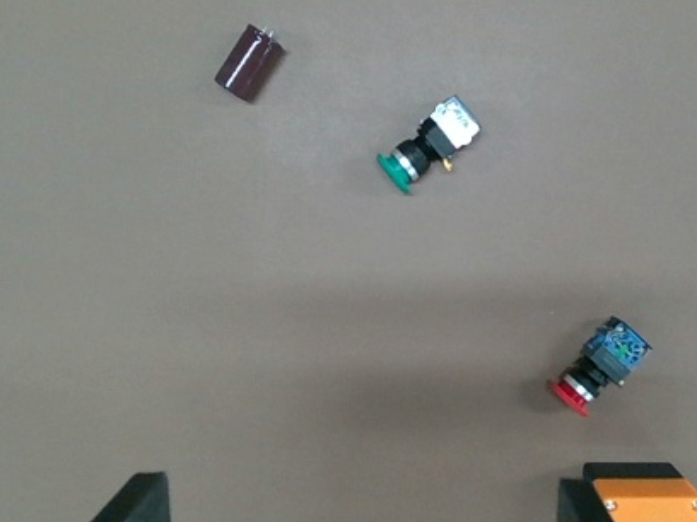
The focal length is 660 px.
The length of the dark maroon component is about 2.1 in.
